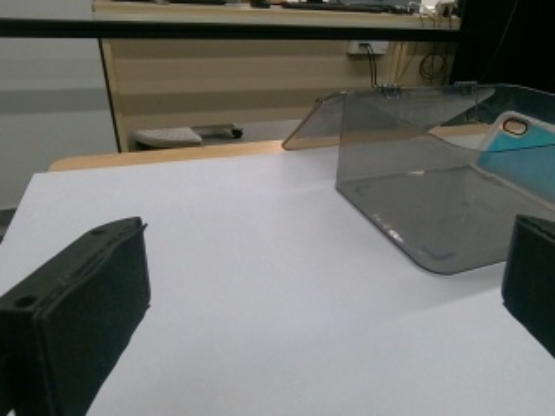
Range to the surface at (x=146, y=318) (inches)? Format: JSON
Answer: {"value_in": 9.0}
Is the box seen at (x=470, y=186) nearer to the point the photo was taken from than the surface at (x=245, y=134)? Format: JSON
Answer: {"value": true}
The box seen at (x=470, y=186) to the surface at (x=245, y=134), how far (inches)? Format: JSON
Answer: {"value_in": 81.9}
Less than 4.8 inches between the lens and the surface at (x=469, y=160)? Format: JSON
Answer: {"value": false}
